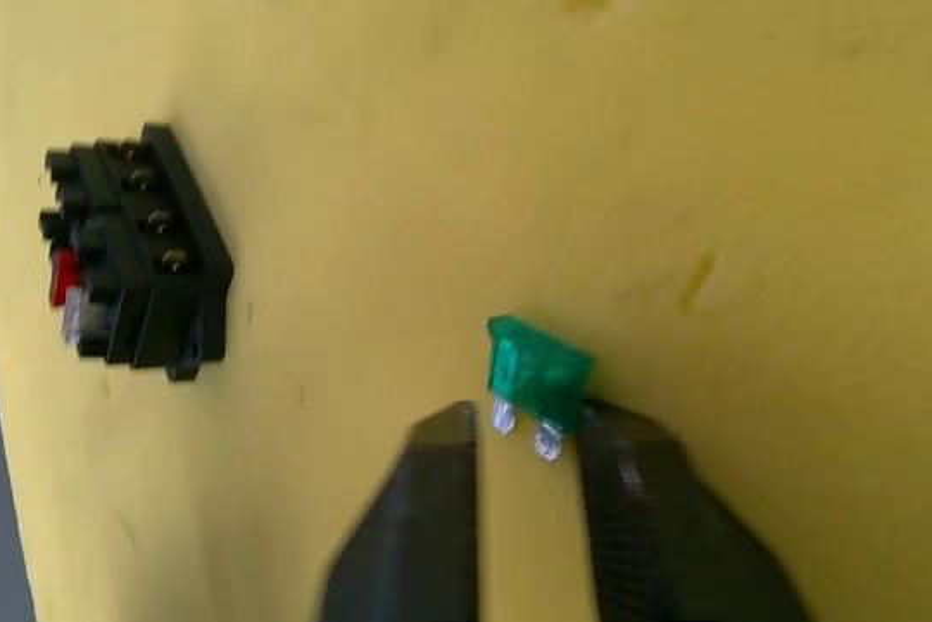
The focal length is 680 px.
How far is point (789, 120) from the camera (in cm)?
7.2
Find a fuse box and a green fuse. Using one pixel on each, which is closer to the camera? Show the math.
Fuse box: at (140, 251), depth ≈ 17.8 cm
Green fuse: at (534, 365), depth ≈ 9.7 cm
Compare the depths: 9.7 < 17.8
Closer: green fuse
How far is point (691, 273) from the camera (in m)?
0.084
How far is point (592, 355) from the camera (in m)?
0.097
